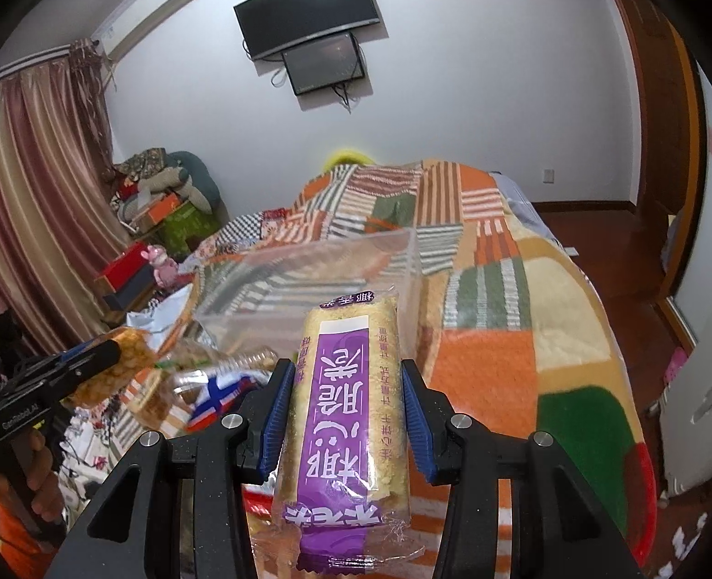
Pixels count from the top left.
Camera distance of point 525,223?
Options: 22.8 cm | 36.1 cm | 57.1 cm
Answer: 57.1 cm
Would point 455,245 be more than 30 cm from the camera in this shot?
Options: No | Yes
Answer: Yes
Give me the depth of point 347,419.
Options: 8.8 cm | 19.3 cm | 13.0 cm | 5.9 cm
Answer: 8.8 cm
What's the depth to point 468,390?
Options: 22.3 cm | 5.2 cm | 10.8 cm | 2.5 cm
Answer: 22.3 cm
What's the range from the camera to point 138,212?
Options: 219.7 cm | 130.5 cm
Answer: 130.5 cm
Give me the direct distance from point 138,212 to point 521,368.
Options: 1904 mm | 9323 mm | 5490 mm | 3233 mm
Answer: 1904 mm
